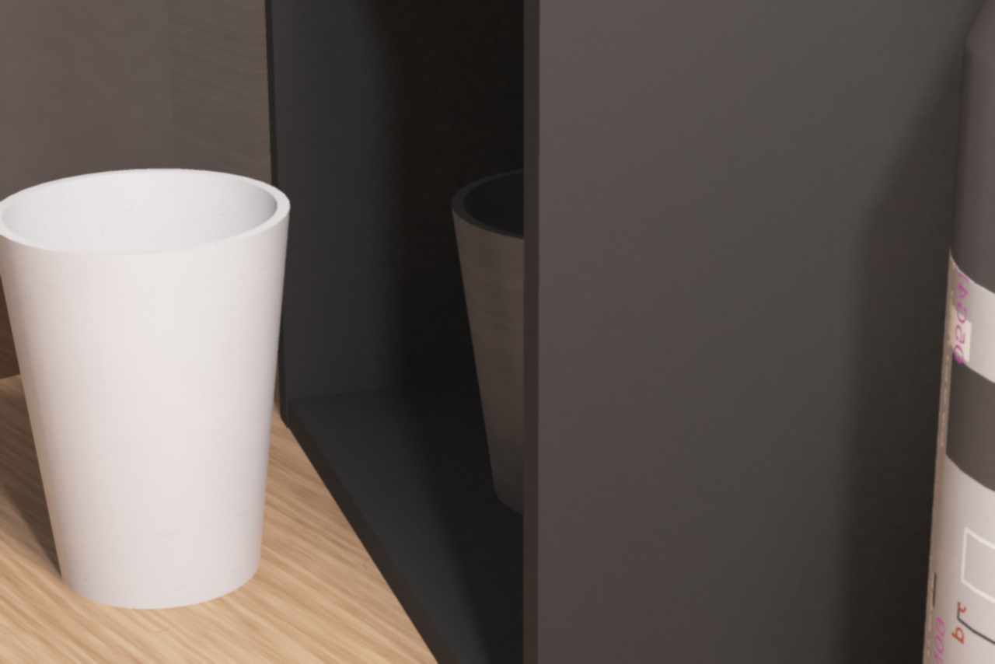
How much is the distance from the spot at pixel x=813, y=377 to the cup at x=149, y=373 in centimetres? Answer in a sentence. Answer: The vector from the spot at pixel x=813, y=377 to the cup at x=149, y=373 has a length of 17.1 centimeters.
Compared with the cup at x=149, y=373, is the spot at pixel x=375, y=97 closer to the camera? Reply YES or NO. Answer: NO
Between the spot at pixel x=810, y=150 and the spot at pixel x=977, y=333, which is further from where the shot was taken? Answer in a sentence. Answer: In terms of distance to the camera, between the spot at pixel x=977, y=333 and the spot at pixel x=810, y=150 the larger belongs to the spot at pixel x=810, y=150.
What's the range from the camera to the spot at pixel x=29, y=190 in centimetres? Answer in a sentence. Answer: In camera coordinates, the spot at pixel x=29, y=190 has a depth of 60.7 centimeters.
